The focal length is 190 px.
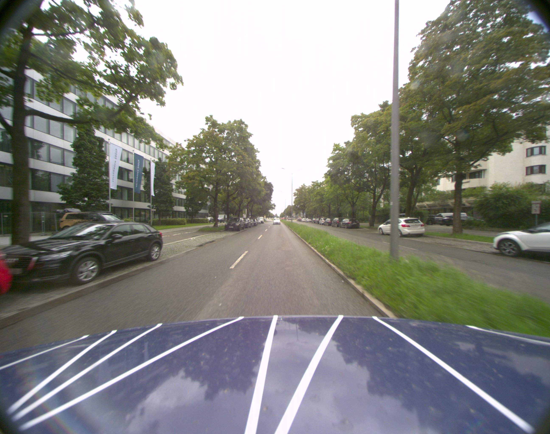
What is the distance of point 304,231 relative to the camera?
15410mm

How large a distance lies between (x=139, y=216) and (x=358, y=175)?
3799 cm

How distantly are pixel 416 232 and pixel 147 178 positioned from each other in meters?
39.1

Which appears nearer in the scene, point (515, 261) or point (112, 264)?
point (112, 264)

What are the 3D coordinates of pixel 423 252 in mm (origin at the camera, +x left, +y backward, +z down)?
(-6982, -9141, 1559)

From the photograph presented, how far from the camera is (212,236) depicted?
57.9ft

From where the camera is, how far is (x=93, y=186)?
20.9 meters

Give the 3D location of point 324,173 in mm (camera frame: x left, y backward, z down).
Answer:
(-12314, -49291, -11603)

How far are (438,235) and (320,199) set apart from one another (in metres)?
31.5

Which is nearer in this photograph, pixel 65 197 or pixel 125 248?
pixel 125 248

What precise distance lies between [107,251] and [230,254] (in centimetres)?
459

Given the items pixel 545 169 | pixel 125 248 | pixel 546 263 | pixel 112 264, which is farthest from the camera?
pixel 545 169

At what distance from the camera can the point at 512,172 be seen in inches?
1193

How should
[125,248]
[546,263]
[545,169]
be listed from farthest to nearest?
[545,169] > [546,263] > [125,248]

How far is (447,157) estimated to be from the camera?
13.1 metres

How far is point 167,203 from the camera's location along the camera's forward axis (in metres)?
34.7

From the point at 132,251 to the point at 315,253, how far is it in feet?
21.4

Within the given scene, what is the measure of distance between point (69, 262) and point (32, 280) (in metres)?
0.60

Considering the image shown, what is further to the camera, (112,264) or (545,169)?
(545,169)

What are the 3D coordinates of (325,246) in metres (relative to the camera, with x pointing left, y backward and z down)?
(-2.07, -8.05, 1.16)

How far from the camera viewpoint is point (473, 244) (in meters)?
11.4

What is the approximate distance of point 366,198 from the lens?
4564 cm

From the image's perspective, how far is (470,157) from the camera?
469 inches
